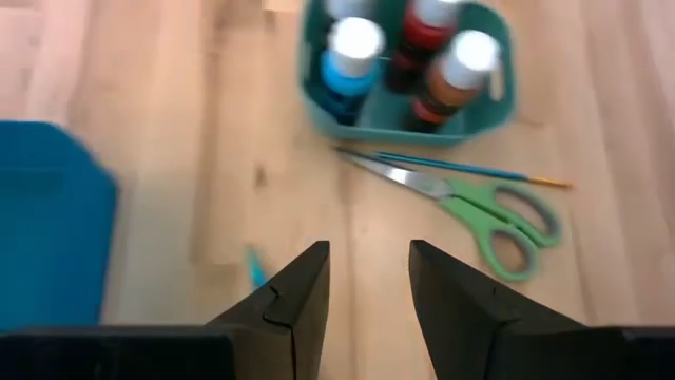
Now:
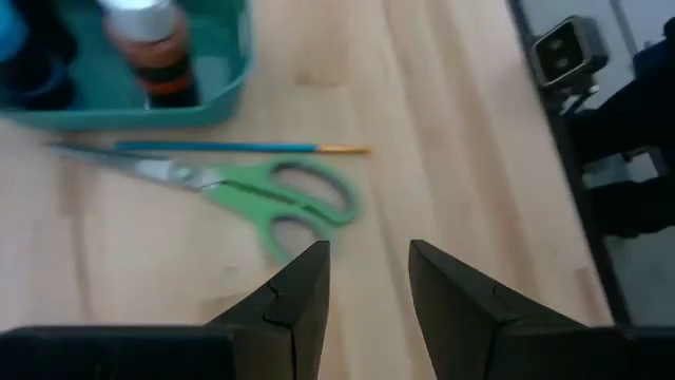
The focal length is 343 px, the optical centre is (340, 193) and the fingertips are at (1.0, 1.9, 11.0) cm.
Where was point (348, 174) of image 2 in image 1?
[552, 203]
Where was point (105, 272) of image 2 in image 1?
[365, 252]
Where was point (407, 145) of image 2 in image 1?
[605, 185]
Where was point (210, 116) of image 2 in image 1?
[452, 142]
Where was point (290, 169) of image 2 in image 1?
[506, 192]
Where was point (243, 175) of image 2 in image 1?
[471, 193]
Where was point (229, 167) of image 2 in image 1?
[460, 184]
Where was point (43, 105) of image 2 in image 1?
[346, 121]
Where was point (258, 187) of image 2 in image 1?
[482, 204]
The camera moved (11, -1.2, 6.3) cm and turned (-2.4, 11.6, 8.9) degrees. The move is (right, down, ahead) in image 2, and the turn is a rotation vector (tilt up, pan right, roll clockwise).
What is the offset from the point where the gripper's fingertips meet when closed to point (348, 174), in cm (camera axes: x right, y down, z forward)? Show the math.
Match in image 1: (552, 203)
Lens distortion: small
Without the rotation = (552, 203) rotated by (2.4, -11.6, -8.9) degrees = (464, 164)
Disparity in x = 464 - 348 = 116 px
Pixels from centre = 464 - 340 = 124 px
Depth = (focal length * move right - pixels from centre * move ahead) / disparity = (343 * 11 - 124 * 6.3) / 116 = (3773 - 781.2) / 116 = 2991.8 / 116 = 25.8 cm
Right of the camera = (x - centre x) * depth / focal length = (348 - 340) * 25.8 / 343 = 0.6 cm
Down from the camera = (y - centre y) * depth / focal length = (174 - 193) * 25.8 / 343 = -1.4 cm
Offset = (right, down, depth) - fingertips = (0.6, -1.4, 25.8) - (1.0, 1.9, 11.0) = (-0.4, -3.3, 14.8) cm
Would the fingertips close on that exact spot? no
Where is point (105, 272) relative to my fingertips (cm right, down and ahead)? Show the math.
Match in image 1: (365, 252)
Lens distortion: small
Without the rotation = (365, 252) rotated by (2.4, -11.6, -8.9) degrees = (303, 238)
Disparity in x = 303 - 105 = 198 px
Pixels from centre = 303 - 340 = -37 px
Depth = (focal length * move right - pixels from centre * move ahead) / disparity = (343 * 11 - (-37) * 6.3) / 198 = (3773 - (-233.1)) / 198 = 4006.1 / 198 = 20.2 cm
Right of the camera ≈ -14.0 cm
Down from the camera ≈ 4.8 cm
Offset = (right, down, depth) - fingertips = (-14.0, 4.8, 20.2) - (1.0, 1.9, 11.0) = (-15.0, 2.9, 9.2) cm
Would the fingertips close on that exact spot? no
